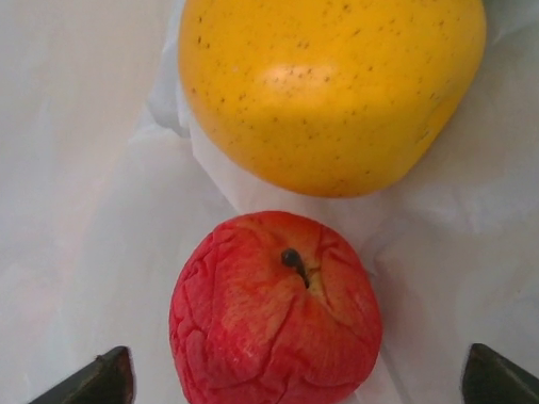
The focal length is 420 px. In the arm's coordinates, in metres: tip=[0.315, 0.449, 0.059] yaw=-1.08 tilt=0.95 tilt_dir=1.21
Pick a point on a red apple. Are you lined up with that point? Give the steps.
Red apple: at (273, 317)
Spot straight below the gripper: (318, 365)
Error right in the image ≈ -0.006 m
Error up in the image ≈ 0.011 m
Image right, in the arm's axes = (cos(yaw), sin(yaw)) = (cos(-1.08), sin(-1.08)) = (0.471, -0.882)
Image up, in the arm's axes = (-sin(yaw), cos(yaw)) = (0.882, 0.471)
Move = error right * image right + error up * image up = -0.006 * (0.471, -0.882) + 0.011 * (0.882, 0.471) = (0.007, 0.010) m
New position = tip + move = (0.315, 0.449) + (0.007, 0.010) = (0.322, 0.459) m
Distance to move = sqrt(0.007^2 + 0.010^2) = 0.012 m
Lined up (within 0.02 m)? 0.012 < 0.02, so yes
